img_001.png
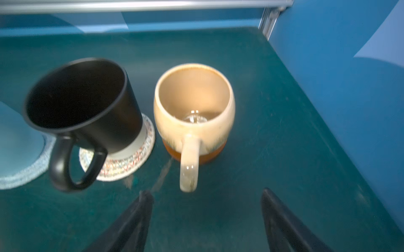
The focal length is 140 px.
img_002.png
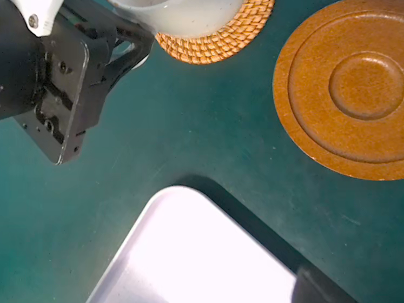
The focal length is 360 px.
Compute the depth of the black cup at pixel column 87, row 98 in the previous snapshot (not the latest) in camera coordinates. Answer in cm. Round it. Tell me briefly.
Roughly 18 centimeters from the viewpoint.
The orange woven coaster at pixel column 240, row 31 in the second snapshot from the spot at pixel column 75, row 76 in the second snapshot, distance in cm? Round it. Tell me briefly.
Close to 17 centimeters.
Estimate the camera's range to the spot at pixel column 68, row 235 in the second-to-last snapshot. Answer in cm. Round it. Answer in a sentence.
The depth is 16 centimeters.
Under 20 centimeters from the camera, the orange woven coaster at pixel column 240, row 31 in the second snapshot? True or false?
False
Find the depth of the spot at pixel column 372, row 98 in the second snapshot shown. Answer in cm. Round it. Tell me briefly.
Approximately 26 centimeters.
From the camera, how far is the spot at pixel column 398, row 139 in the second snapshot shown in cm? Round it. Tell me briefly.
26 centimeters from the camera.
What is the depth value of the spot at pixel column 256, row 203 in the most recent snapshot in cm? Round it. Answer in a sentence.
It's roughly 29 centimeters from the lens.
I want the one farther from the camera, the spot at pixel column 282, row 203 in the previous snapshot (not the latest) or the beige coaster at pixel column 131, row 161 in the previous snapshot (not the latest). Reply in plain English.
Looks like the beige coaster at pixel column 131, row 161 in the previous snapshot (not the latest).
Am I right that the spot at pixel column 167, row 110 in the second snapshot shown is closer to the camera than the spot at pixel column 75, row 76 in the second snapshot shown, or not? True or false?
False
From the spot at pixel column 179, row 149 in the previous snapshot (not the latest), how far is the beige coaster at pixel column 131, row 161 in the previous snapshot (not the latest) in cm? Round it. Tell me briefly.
Around 10 centimeters.
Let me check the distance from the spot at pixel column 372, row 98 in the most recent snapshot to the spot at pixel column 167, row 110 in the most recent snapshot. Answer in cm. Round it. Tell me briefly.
About 14 centimeters, straight-line.
